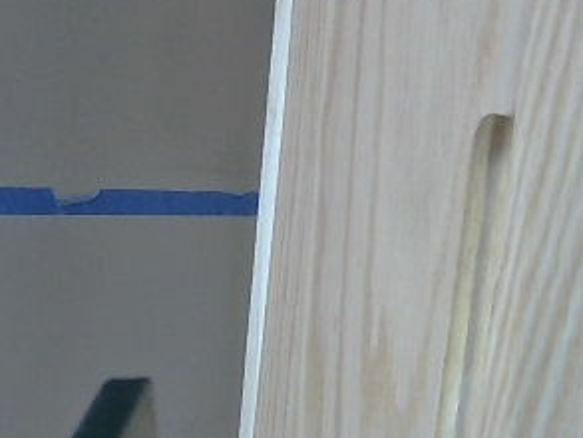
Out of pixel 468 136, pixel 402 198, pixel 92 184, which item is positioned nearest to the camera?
pixel 468 136

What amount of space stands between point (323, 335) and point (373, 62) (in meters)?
0.095

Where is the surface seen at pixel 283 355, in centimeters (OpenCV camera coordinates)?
(-0.3, 5.1, 35.1)

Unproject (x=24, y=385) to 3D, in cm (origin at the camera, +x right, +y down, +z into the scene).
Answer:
(-9.8, 6.1, 35.6)

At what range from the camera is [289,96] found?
349mm

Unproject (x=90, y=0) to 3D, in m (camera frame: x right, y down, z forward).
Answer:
(-0.071, -0.077, 0.333)

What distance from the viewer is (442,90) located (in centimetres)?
24.8

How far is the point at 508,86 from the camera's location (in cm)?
22.0

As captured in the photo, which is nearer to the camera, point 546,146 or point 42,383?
point 546,146

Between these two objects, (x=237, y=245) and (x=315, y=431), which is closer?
(x=315, y=431)

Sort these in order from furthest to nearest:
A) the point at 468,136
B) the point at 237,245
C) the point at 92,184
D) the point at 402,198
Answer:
the point at 237,245, the point at 92,184, the point at 402,198, the point at 468,136

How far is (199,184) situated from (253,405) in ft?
0.301

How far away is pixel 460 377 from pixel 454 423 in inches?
0.50

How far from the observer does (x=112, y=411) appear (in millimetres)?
135

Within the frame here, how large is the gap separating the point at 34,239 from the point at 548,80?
209 millimetres

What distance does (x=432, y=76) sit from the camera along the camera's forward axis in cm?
25.2

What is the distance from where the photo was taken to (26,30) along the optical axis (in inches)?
12.90

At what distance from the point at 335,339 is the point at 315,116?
0.256 ft

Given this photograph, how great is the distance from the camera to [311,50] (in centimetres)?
32.9

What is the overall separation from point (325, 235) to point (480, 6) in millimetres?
111

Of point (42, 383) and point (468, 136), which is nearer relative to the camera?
point (468, 136)

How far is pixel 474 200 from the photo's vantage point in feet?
0.771

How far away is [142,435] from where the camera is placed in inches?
5.37
